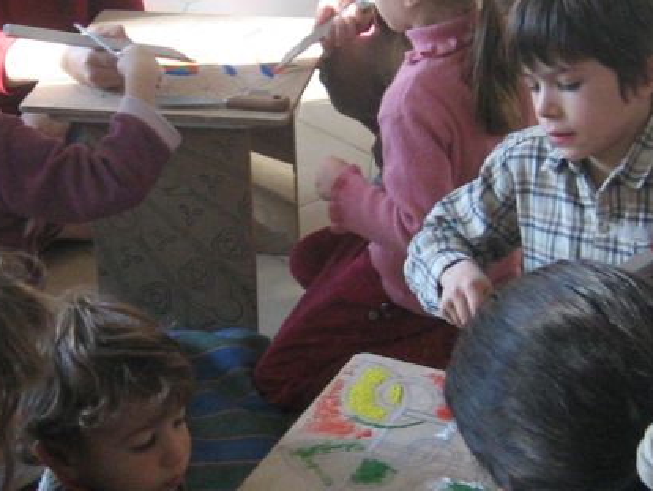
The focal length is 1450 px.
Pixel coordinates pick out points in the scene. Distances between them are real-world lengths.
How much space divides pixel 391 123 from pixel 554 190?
384mm

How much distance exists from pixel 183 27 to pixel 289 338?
673 millimetres

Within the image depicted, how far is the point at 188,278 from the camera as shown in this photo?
2.55 metres

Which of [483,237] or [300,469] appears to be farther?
[483,237]

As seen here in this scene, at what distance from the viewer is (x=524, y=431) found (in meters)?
1.03

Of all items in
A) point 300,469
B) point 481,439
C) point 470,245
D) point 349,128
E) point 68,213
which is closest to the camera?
point 481,439

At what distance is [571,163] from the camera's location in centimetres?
174

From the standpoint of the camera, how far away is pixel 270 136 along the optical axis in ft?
9.36

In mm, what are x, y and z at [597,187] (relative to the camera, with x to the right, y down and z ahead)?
(323, -70, 1732)

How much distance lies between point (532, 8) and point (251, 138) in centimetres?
118

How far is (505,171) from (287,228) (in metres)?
1.08

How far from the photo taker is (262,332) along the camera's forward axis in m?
2.61

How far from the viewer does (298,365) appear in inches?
90.0

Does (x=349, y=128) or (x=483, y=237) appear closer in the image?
(x=483, y=237)

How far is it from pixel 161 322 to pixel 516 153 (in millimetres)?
990

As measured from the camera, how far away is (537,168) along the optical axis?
178 cm

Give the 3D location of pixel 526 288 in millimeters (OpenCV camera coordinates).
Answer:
(151, 32, 1101)

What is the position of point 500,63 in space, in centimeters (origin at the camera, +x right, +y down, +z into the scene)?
(25, -26, 205)

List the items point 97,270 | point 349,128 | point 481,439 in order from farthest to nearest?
point 349,128, point 97,270, point 481,439

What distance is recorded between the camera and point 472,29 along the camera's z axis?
6.76 ft

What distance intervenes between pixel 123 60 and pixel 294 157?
0.63 metres

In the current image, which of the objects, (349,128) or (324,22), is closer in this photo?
(324,22)

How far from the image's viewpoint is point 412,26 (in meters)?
2.08
